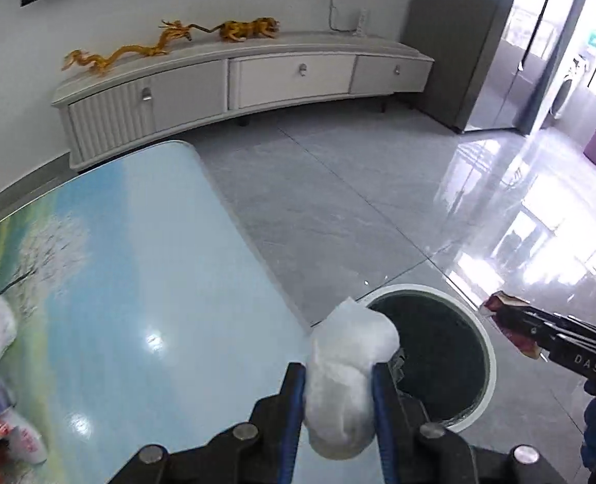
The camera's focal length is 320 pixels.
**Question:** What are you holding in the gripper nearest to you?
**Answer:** I'm holding a crumpled, soft-looking white item between the jaws.

**Question:** What distance is there between the spot seen at (346, 380) and the round white trash bin seen at (485, 344)?
**Answer:** 0.429 m

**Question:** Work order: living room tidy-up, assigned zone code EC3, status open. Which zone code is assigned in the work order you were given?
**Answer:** The assigned zone code is EC3.

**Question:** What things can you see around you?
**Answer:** I can see a table with a pale blue top, a bin, a long low cabinet with yellow-orange figurines on it, a tall grey appliance and a shiny tiled floor.

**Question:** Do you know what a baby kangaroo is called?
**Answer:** A joey

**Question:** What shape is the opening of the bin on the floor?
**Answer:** Round

